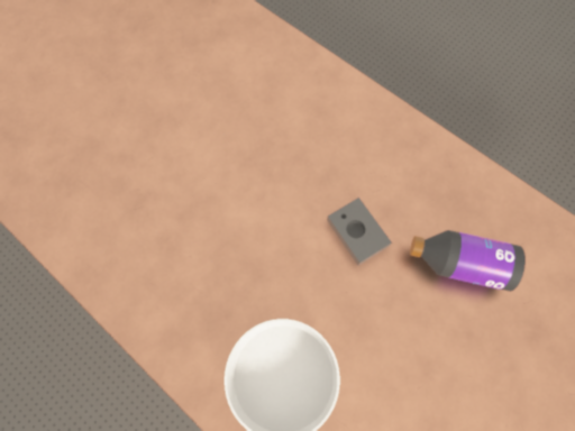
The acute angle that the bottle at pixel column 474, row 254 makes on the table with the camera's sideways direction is 14°.
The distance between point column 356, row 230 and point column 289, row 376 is 0.25m.
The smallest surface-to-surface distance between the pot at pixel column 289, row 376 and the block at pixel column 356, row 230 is 0.13m.
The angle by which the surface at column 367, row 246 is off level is 0°.
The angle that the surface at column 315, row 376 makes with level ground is 0°.
